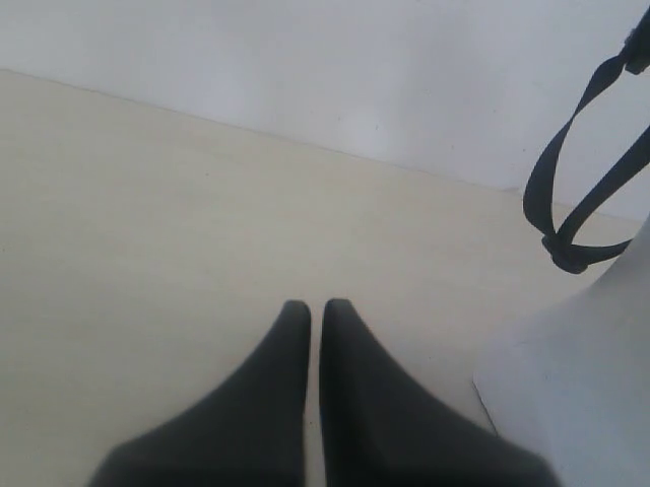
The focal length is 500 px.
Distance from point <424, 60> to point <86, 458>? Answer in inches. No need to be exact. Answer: About 21 inches
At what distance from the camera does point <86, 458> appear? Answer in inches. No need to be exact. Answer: About 10 inches
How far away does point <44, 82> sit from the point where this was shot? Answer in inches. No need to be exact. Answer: About 24 inches
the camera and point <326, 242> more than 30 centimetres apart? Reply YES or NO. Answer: YES
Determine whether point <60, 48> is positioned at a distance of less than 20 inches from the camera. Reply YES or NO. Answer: NO
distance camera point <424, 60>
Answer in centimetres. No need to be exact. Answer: About 61 centimetres
